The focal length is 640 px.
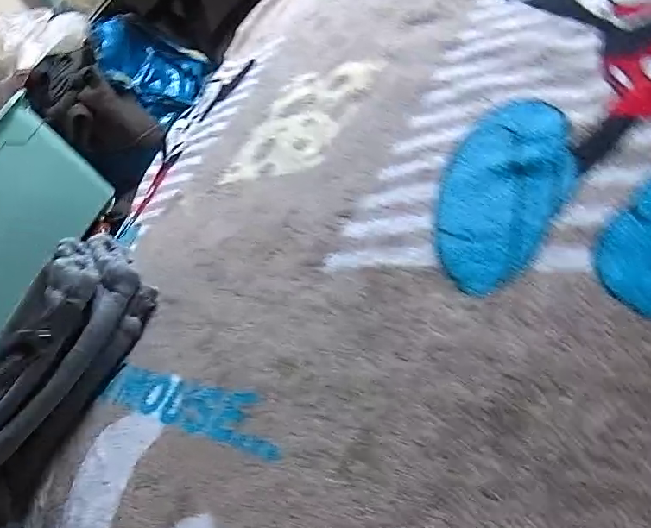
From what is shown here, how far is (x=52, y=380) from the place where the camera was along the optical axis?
1.328ft

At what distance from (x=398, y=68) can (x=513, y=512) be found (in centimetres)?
38.7

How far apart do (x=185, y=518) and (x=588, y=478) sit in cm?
19.9

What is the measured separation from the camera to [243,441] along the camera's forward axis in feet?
1.034

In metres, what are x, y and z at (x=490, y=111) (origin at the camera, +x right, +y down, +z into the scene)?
(0.103, -0.096, 0.382)

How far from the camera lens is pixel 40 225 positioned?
1116mm

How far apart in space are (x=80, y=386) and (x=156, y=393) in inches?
2.74

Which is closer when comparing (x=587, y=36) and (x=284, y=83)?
(x=587, y=36)

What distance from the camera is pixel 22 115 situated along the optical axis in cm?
109.7

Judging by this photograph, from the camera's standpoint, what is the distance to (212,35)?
59.99 inches

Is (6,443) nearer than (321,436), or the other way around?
(321,436)

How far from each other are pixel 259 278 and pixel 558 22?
0.275m

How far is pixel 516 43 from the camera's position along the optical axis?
417mm

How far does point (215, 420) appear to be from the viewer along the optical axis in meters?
0.342

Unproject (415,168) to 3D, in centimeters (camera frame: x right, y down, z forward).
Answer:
(5.7, -6.0, 39.9)

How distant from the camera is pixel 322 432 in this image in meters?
0.289

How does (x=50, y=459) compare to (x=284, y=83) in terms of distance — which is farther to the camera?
(x=284, y=83)

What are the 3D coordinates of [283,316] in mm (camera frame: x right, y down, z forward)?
(-25, 31, 381)

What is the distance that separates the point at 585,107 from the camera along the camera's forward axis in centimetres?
32.6

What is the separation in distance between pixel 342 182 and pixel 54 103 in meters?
0.966

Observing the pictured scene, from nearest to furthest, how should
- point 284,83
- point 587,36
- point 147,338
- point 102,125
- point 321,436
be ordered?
point 321,436 → point 587,36 → point 147,338 → point 284,83 → point 102,125

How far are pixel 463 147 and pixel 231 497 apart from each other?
23.8cm

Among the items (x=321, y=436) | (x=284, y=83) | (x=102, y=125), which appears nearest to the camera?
(x=321, y=436)
